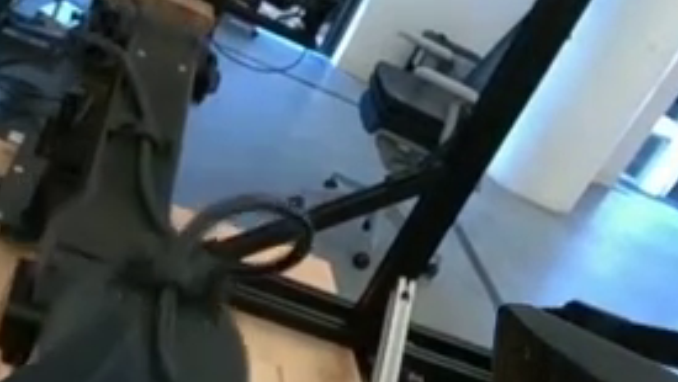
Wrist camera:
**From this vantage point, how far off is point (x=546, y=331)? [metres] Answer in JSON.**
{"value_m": 0.098}

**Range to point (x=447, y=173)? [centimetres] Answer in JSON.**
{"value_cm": 84.7}

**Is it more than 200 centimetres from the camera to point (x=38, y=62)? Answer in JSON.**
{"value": true}

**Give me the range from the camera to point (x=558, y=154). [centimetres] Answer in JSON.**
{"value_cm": 512.9}

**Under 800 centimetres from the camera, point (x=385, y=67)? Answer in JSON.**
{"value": true}

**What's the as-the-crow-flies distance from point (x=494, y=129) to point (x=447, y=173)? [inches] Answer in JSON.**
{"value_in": 2.6}

